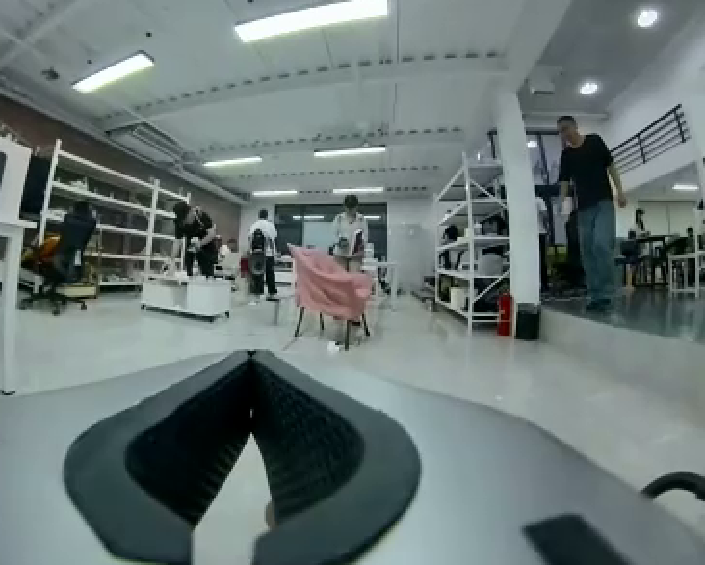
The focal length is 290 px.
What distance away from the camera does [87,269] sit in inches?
115.70

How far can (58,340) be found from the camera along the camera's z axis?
4.549 ft

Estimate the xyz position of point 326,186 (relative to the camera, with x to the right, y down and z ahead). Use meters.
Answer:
(-0.438, -1.808, 5.358)

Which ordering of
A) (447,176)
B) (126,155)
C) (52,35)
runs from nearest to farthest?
(52,35)
(126,155)
(447,176)

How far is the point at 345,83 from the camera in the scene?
2832mm

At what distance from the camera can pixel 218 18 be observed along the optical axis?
1.74 m

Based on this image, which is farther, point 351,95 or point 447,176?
point 447,176

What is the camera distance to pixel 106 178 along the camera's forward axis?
3.13 m

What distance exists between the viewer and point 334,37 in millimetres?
2283

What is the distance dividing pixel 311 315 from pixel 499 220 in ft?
9.57

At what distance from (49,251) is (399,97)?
4577 millimetres

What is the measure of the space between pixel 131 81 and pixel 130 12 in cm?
129.8

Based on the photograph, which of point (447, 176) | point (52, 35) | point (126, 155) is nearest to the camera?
point (52, 35)

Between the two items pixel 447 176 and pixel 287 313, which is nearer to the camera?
pixel 287 313

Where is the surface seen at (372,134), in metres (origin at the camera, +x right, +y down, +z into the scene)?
(0.453, -2.459, 4.636)

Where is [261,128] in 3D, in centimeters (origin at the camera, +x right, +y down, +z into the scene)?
(-140.9, -252.8, 417.1)

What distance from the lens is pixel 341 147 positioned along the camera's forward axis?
14.615ft

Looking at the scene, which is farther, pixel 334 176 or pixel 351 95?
pixel 334 176

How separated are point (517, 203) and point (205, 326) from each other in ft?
11.53

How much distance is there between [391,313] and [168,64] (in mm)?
4551

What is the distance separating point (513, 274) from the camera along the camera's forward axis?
3.21 meters

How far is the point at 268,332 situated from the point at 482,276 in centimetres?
234.3

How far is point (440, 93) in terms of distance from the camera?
3.46 m
